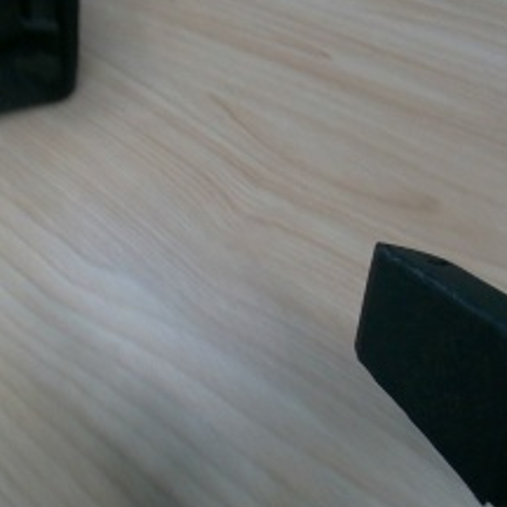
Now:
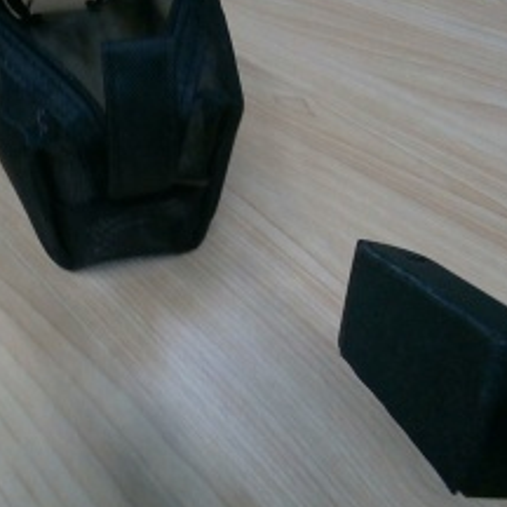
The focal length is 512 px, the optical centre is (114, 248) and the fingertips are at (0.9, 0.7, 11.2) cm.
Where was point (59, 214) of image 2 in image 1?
out of view
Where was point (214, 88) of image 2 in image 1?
out of view
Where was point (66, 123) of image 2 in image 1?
out of view
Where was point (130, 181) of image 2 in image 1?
out of view
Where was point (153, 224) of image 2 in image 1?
[24, 74]
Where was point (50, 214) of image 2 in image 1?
out of view
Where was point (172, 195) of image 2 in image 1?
[32, 43]
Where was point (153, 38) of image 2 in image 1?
out of view
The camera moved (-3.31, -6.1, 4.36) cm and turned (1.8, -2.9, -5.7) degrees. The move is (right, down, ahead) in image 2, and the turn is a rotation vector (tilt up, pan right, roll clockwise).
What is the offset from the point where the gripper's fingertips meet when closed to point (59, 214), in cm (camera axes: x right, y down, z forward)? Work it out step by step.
Match in image 1: out of view, so can't triangulate
Estimated depth ≈ 16.3 cm
Right of the camera = (x - centre x) * depth / focal length = (59 - 114) * 16.3 / 512 = -1.8 cm
Down from the camera = (y - centre y) * depth / focal length = (214 - 248) * 16.3 / 512 = -1.1 cm
From the fingertips = (right, down, depth) - fingertips = (-1.8, -1.1, 16.3) - (0.9, 0.7, 11.2) = (-2.7, -1.8, 5.1) cm
Between the fingers? no
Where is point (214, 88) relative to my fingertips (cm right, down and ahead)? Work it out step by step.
Match in image 1: out of view, so can't triangulate
Estimated depth ≈ 14.2 cm
Right of the camera = (x - centre x) * depth / focal length = (214 - 114) * 14.2 / 512 = 2.8 cm
Down from the camera = (y - centre y) * depth / focal length = (88 - 248) * 14.2 / 512 = -4.4 cm
From the fingertips = (right, down, depth) - fingertips = (2.8, -4.4, 14.2) - (0.9, 0.7, 11.2) = (1.9, -5.1, 3.0) cm
Between the fingers? no
